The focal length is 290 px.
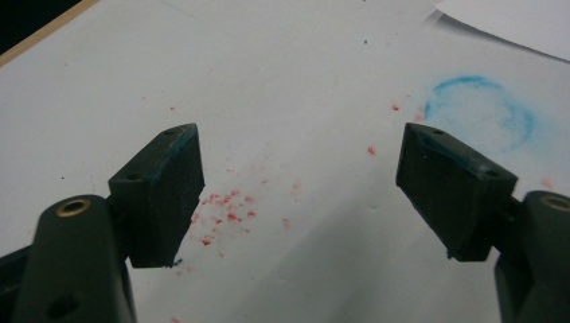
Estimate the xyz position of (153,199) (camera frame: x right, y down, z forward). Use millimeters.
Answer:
(-33, 10, 74)

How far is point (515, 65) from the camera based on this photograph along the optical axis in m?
0.150

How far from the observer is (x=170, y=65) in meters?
0.227

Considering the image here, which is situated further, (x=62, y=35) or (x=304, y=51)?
(x=62, y=35)

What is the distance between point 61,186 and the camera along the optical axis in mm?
189

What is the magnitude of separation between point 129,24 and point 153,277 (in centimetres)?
24.8

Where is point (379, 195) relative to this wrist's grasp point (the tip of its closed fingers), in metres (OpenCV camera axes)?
(0.039, 0.020, 0.026)

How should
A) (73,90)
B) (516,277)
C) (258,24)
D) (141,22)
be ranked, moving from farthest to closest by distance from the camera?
1. (141,22)
2. (73,90)
3. (258,24)
4. (516,277)

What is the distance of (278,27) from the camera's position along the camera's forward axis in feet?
0.709

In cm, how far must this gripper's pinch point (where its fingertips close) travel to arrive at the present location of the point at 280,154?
5.2

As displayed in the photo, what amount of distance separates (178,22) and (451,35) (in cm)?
21.7

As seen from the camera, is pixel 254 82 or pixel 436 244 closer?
pixel 436 244

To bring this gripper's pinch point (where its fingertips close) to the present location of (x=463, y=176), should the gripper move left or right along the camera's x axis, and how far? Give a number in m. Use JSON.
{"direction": "right", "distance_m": 0.043}

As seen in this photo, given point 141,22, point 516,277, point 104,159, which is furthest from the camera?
point 141,22

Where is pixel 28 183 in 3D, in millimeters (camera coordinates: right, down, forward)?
(-176, 15, 199)

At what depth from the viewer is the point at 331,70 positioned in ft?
0.593

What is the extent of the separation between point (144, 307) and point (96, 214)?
88mm

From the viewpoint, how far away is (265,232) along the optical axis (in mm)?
139

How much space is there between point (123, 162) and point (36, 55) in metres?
0.215

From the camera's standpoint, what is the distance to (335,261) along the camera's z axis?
0.124 metres

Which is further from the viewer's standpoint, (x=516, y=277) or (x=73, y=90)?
(x=73, y=90)

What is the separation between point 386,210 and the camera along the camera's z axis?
13.0cm

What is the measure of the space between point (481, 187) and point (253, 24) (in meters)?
0.205

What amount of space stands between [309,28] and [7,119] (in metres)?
0.265

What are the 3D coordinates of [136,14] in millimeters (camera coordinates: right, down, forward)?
(-147, -146, 286)

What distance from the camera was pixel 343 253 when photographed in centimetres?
12.5

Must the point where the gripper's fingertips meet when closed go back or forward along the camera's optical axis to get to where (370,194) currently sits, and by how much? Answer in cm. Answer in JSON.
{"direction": "forward", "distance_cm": 2.8}
